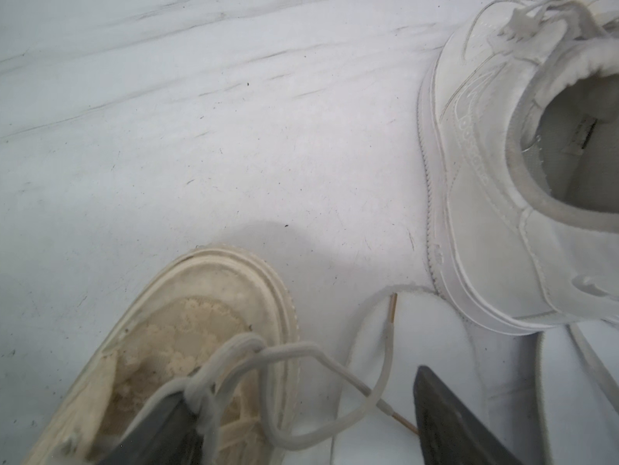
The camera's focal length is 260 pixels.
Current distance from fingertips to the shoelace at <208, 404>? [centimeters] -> 3.7
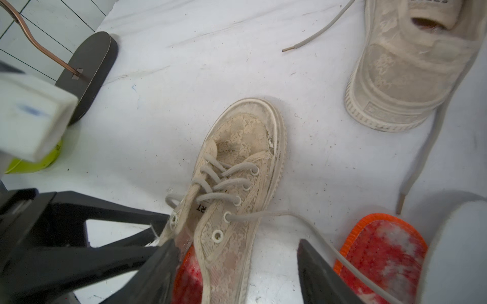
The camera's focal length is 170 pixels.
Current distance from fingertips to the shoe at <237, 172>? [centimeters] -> 7.9
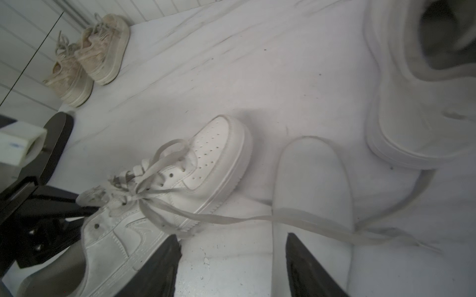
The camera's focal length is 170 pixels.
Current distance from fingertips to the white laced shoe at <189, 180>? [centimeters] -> 10.1
